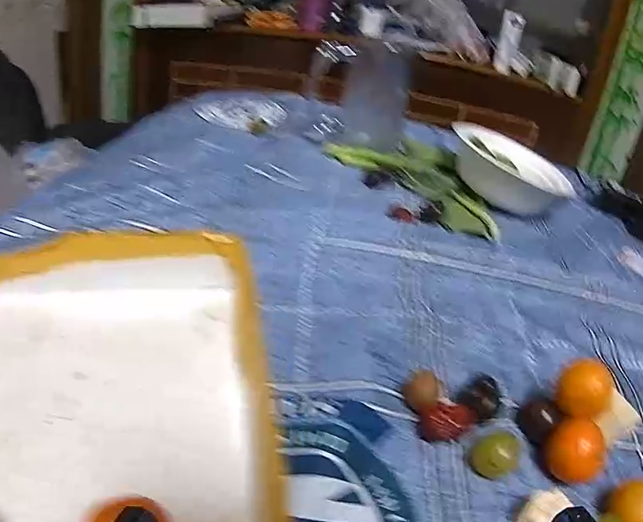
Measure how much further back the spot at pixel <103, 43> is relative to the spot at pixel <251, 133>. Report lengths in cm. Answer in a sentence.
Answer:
Relative to the camera, the spot at pixel <103, 43> is deeper than the spot at pixel <251, 133> by 78.6cm.
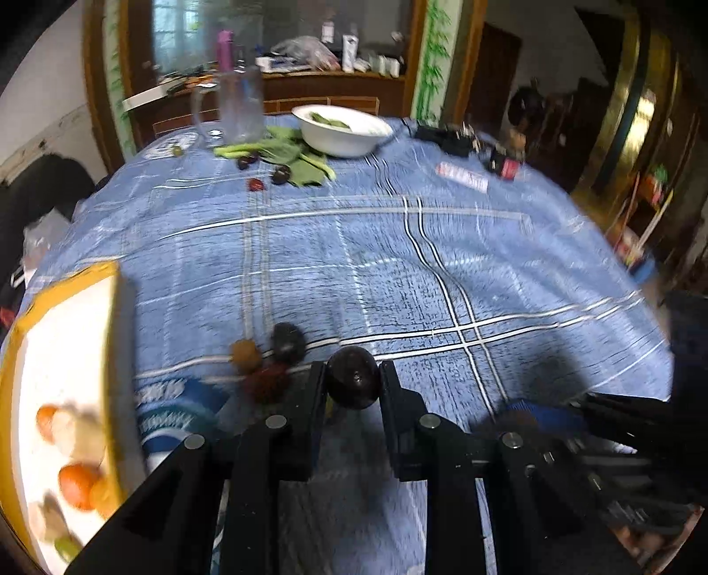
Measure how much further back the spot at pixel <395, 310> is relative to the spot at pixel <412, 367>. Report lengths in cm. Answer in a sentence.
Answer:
Relative to the camera, the spot at pixel <395, 310> is deeper than the spot at pixel <412, 367> by 2.7cm.
